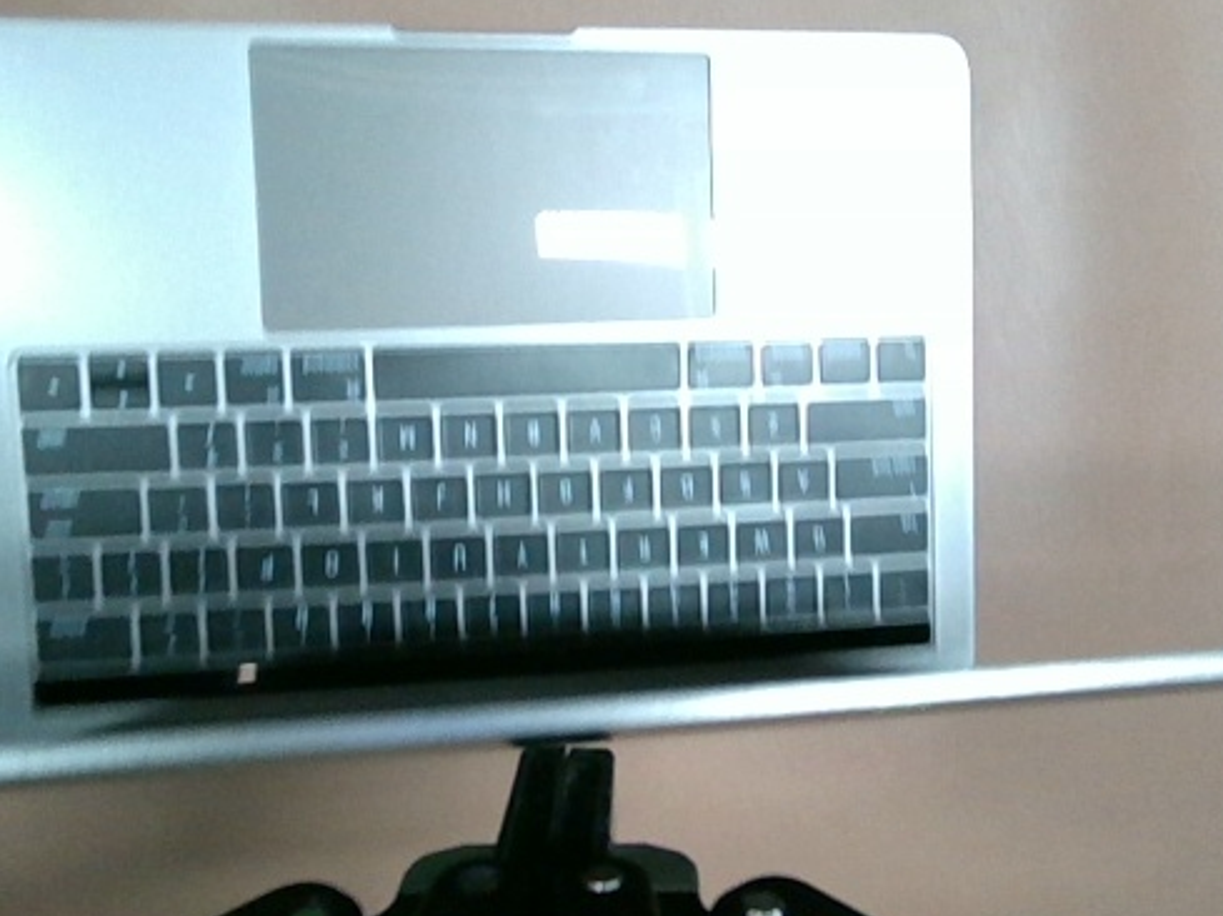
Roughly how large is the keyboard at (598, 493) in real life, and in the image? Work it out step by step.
Actual span ≈ 27.0 cm
Opposite edges: (30, 529), (926, 473)
Span in the image = sqrt((926 - 30)^2 + (529 - 473)^2) = 898 px
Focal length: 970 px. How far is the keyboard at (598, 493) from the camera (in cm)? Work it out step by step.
Distance from the camera = focal length * actual span / span in the image = 970 * 27.0 / 898 = 29.2 cm
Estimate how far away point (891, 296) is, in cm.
30.8
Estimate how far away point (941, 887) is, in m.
0.325
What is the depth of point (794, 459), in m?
0.306
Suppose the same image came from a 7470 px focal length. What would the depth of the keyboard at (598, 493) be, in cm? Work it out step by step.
Distance from the camera = focal length * actual span / span in the image = 7470 * 27.0 / 898 = 224.6 cm
